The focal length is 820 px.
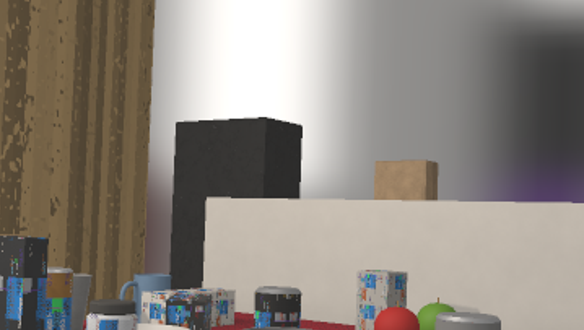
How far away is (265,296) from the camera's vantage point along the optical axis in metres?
0.91

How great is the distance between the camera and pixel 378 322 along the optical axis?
1382mm

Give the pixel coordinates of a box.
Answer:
(17, 296)

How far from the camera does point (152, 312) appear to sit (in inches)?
59.96

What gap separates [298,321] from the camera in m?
0.92

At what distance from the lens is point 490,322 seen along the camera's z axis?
90.8 cm

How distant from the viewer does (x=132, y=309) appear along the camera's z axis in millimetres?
1047

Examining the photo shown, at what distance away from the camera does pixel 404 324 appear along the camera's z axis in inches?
53.60

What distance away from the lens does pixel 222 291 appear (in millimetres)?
1634
